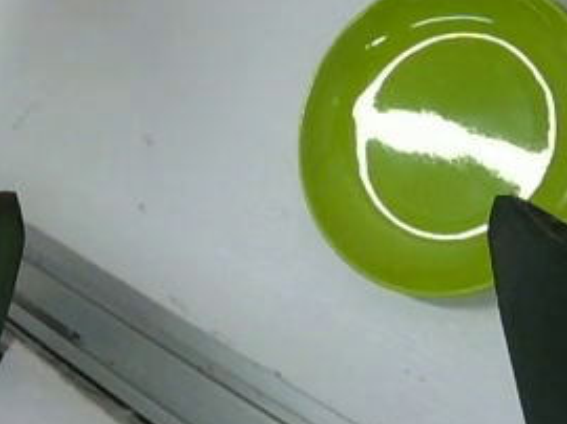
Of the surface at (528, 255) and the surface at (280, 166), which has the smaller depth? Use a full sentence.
Of the surface at (528, 255) and the surface at (280, 166), the camera is closer to the surface at (528, 255).

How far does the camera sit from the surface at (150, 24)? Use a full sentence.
The surface at (150, 24) is at a depth of 0.515m.

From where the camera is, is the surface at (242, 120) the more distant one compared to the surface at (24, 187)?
Nope

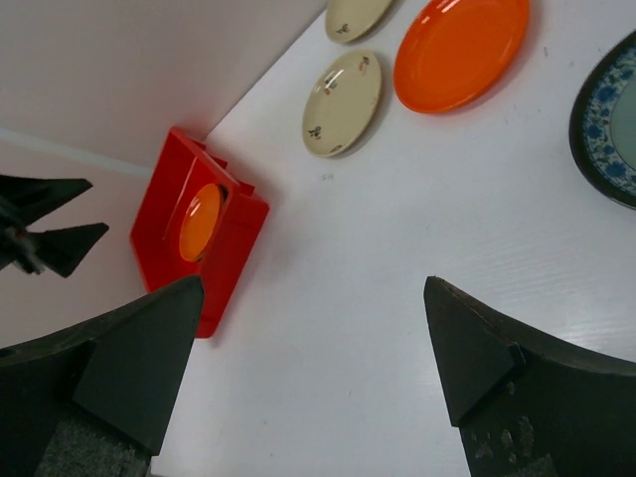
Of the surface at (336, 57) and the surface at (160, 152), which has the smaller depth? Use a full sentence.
Of the surface at (336, 57) and the surface at (160, 152), the camera is closer to the surface at (336, 57).

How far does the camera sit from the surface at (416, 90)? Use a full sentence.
The surface at (416, 90) is at a depth of 0.433m.

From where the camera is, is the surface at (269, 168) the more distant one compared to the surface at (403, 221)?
Yep

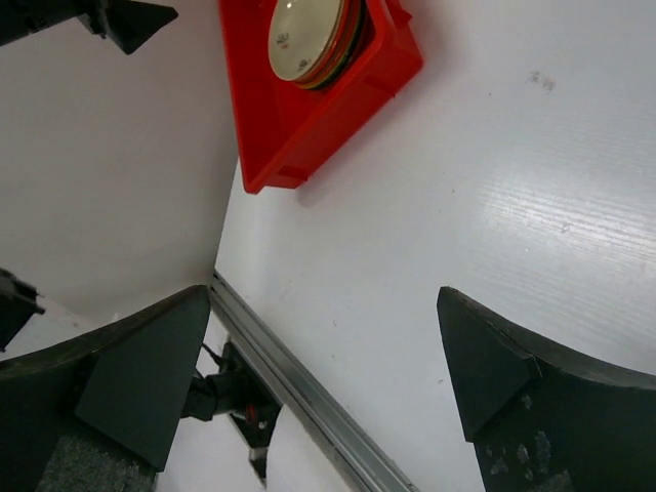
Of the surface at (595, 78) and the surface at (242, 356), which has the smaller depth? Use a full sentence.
Of the surface at (595, 78) and the surface at (242, 356), the camera is closer to the surface at (595, 78).

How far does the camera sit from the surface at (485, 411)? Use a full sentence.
The surface at (485, 411) is at a depth of 0.101m.

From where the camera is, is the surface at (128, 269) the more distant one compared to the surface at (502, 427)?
Yep

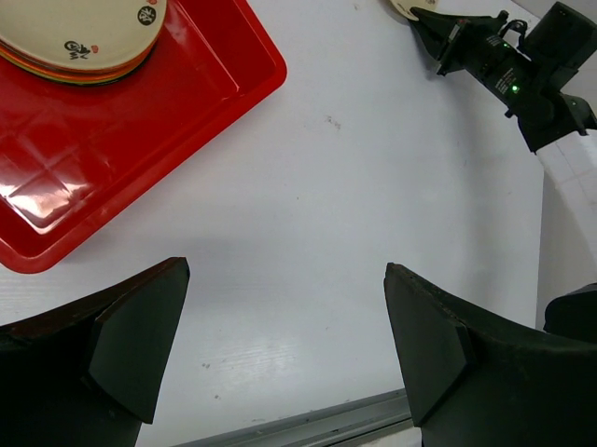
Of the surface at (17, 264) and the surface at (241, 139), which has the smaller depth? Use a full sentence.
Of the surface at (17, 264) and the surface at (241, 139), the camera is closer to the surface at (17, 264).

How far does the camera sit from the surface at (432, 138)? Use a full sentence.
The surface at (432, 138) is at a depth of 0.586m.

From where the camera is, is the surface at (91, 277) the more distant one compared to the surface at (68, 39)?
Yep

